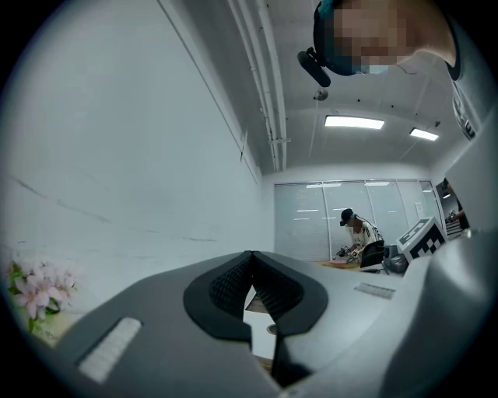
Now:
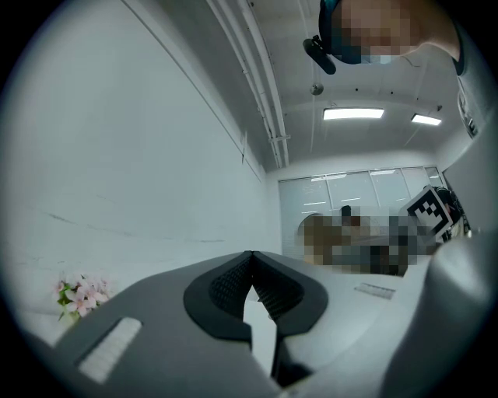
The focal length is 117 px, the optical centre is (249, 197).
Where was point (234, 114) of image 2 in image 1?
[237, 111]
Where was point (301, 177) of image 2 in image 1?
[297, 182]
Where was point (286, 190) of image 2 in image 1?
[282, 195]
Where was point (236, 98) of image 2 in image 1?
[240, 96]
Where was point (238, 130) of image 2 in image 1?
[239, 127]
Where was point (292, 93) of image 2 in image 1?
[295, 98]
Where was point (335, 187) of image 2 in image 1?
[331, 195]
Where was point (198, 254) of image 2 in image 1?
[186, 254]
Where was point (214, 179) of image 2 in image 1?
[210, 173]
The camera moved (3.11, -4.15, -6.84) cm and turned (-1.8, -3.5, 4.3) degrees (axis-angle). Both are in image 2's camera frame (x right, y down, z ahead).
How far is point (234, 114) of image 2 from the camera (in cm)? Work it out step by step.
In image 1: (237, 111)
Lens distortion: too large to triangulate
Depth ≈ 135.0 cm
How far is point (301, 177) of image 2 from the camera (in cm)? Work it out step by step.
In image 1: (297, 182)
Lens distortion: small
Corrected for the turn = (297, 182) rotated by (1.8, 3.5, -4.3) degrees = (304, 174)
Parallax in x = 304 − 301 = 3 px, too small to triangulate
Depth ≈ 227.1 cm
